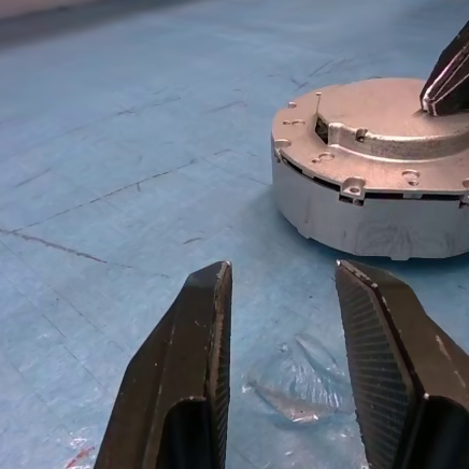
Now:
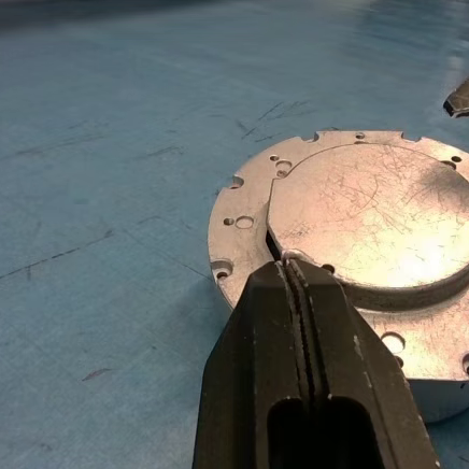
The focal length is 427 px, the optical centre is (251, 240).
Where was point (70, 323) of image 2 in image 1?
[171, 214]
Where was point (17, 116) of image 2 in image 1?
[112, 88]
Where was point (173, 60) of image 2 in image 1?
[234, 35]
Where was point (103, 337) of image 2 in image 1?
[195, 221]
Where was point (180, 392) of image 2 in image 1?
[251, 250]
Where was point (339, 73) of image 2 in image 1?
[386, 33]
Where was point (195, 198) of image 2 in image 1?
[257, 135]
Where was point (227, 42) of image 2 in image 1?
[281, 15]
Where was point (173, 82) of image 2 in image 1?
[235, 52]
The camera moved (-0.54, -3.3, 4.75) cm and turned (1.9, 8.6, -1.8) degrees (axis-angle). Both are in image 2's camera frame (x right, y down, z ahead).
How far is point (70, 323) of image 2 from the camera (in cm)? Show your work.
In image 1: (171, 214)
Lens distortion: small
Without the rotation = (171, 214) rotated by (-1.9, -8.6, 1.8) degrees = (103, 224)
Shift in y = 224 − 323 = -99 px
Pixels from centre = 224 − 240 = -16 px
Depth = (focal length × move down − pixels from centre × move ahead) / shift = (427 × (-3.3) − (-16) × 4.75) / (-99) = (-1409.1 − (-76)) / (-99) = -1333.1 / (-99) = 13.5 cm
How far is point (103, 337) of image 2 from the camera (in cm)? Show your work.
In image 1: (195, 221)
Lens distortion: small
Without the rotation = (195, 221) rotated by (-1.9, -8.6, 1.8) degrees = (129, 232)
Shift in y = 232 − 337 = -105 px
Pixels from centre = 232 − 240 = -8 px
Depth = (focal length × move down − pixels from centre × move ahead) / shift = (427 × (-3.3) − (-8) × 4.75) / (-105) = (-1409.1 − (-38)) / (-105) = -1371.1 / (-105) = 13.1 cm
